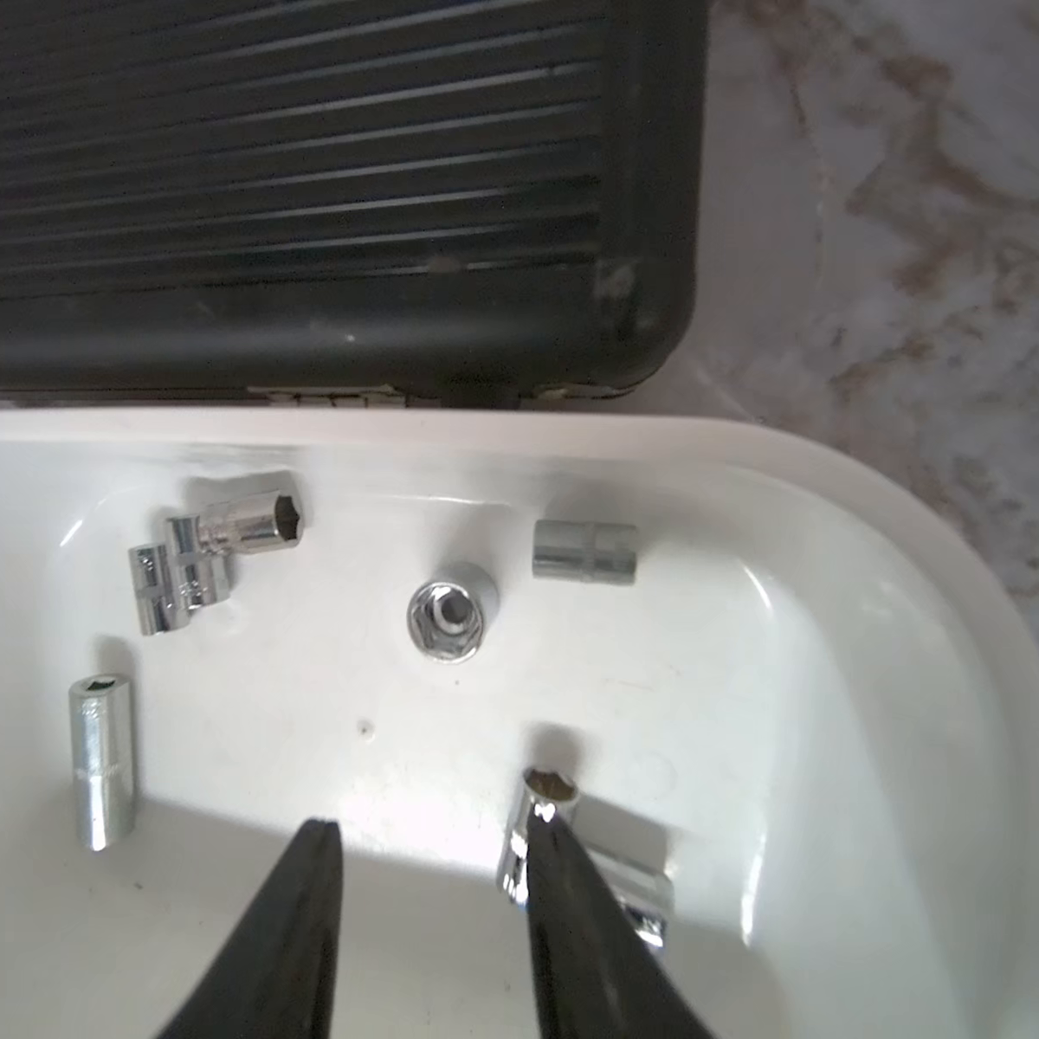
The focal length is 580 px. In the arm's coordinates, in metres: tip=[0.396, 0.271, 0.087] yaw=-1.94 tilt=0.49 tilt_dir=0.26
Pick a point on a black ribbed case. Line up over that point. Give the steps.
Black ribbed case: at (157, 179)
Spot straight below the gripper: (512, 698)
Error right in the image ≈ -0.056 m
Error up in the image ≈ 0.107 m
Image right, in the arm's axes = (cos(yaw), sin(yaw)) = (cos(-1.94), sin(-1.94)) = (-0.361, -0.933)
Image up, in the arm's axes = (-sin(yaw), cos(yaw)) = (0.933, -0.361)
Move = error right * image right + error up * image up = -0.056 * (-0.361, -0.933) + 0.107 * (0.933, -0.361) = (0.120, 0.014) m
Target = tip + move = (0.396, 0.271) + (0.120, 0.014) = (0.516, 0.285) m
Distance to move = sqrt(0.120^2 + 0.014^2) = 0.121 m
Lined up before the move (within 0.02 m)? 0.121 >= 0.02, so no
